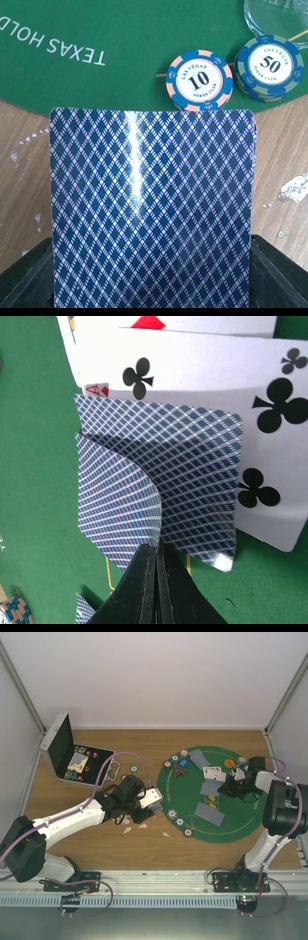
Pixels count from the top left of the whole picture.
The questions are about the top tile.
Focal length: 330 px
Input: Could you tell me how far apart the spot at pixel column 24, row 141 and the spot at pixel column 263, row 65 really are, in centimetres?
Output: 16.0cm
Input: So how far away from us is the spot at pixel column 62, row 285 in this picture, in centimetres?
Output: 8.1cm
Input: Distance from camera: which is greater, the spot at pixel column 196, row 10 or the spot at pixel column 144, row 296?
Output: the spot at pixel column 196, row 10
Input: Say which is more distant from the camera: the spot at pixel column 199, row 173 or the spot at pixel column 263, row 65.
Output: the spot at pixel column 263, row 65
